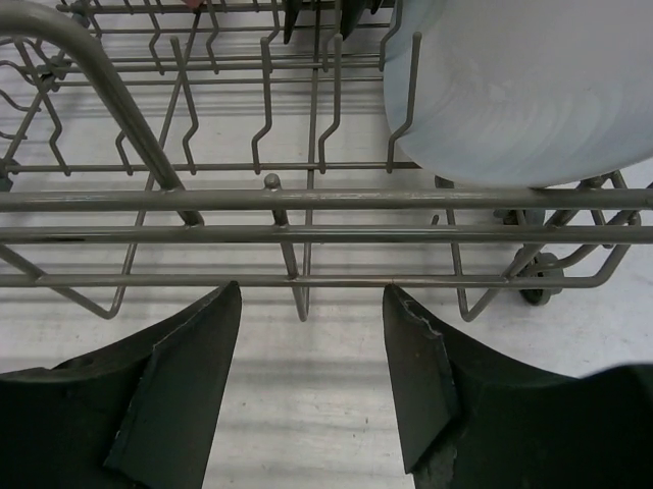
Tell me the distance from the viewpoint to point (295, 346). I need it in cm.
roughly 24.7 centimetres
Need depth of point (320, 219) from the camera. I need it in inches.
roughly 11.4 inches
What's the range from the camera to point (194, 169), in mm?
roughly 299 millimetres
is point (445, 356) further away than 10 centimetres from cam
no
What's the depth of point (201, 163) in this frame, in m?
roughly 0.316 metres
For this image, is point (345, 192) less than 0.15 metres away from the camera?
yes
